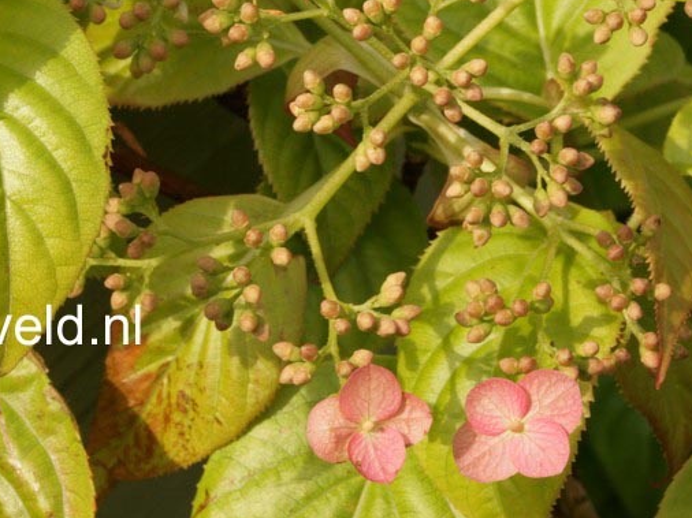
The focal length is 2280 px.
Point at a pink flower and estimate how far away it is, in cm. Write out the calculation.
Pixel: (368, 424)
Endpoints: (307, 439), (428, 409)
Size in the image = √((428 − 307)² + (439 − 409)²) = 125 px
Physical size ≈ 2.3 cm
Distance from the camera = focal length × physical size ÷ size in the image = 2280 × 2.3 ÷ 125 = 42.0 cm
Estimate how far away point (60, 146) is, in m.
0.397
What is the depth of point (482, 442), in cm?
40.4
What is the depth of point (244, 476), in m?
0.440
